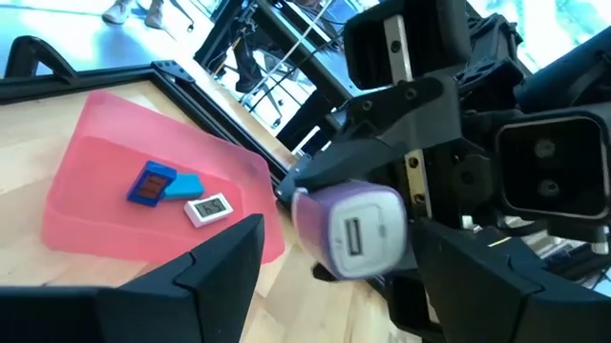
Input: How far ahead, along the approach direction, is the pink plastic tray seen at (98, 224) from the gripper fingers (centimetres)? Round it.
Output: 14 centimetres.
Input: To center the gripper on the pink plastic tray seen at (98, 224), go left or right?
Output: Left, that's it.
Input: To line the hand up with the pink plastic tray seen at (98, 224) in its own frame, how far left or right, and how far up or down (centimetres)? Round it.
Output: You'd move 19 centimetres to the left and 8 centimetres down.
